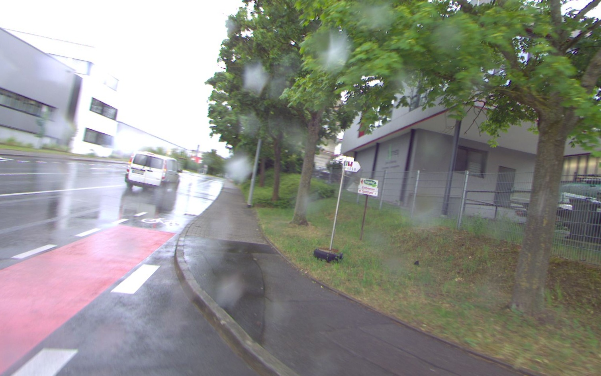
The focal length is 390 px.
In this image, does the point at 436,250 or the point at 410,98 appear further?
the point at 436,250

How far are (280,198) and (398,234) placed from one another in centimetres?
1085

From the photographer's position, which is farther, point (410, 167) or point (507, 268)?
point (410, 167)

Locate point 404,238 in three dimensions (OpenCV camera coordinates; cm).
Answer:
(271, 126, 1003)

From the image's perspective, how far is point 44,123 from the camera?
114 feet

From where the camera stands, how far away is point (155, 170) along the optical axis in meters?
18.8

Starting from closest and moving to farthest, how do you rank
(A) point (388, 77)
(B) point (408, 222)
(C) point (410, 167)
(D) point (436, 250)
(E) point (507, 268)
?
(A) point (388, 77)
(E) point (507, 268)
(D) point (436, 250)
(B) point (408, 222)
(C) point (410, 167)

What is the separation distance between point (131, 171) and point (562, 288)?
1756 cm

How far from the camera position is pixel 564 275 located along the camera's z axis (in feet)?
20.0

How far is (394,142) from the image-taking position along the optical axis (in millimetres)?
21138

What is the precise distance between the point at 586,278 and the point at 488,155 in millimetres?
13415

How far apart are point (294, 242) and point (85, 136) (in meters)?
49.0

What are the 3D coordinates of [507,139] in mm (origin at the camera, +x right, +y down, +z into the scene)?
(8979, -2007, 16533)

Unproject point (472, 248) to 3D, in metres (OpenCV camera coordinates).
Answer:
(3.67, 1.22, 8.17)

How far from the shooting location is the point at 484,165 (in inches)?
723

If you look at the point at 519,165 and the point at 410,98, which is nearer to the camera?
the point at 410,98

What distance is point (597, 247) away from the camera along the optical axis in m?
7.36

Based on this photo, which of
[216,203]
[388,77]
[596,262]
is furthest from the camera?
[216,203]

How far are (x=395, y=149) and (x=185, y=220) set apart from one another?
41.0 ft

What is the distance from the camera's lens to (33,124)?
1533 inches

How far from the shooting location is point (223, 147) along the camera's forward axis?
36703mm

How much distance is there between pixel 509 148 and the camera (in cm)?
1814

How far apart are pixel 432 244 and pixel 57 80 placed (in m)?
44.0
